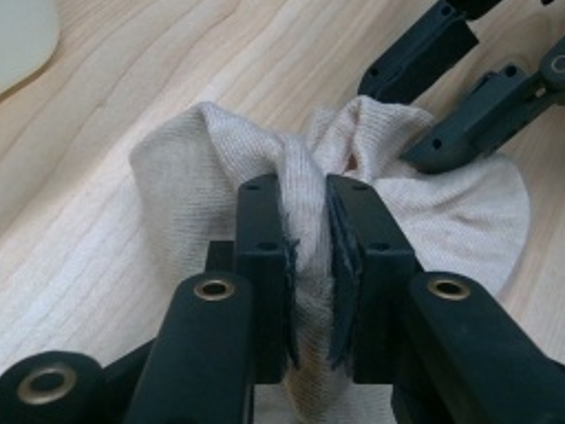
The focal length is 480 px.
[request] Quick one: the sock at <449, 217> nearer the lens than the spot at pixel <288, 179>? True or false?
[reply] False
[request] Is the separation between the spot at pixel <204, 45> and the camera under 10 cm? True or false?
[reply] False
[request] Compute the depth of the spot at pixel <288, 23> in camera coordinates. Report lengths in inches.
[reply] 7.8 in
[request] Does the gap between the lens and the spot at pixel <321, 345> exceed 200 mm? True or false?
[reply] False
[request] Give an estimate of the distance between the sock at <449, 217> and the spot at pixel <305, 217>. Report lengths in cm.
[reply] 6.3 cm
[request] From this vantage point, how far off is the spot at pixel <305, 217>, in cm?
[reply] 9.7 cm
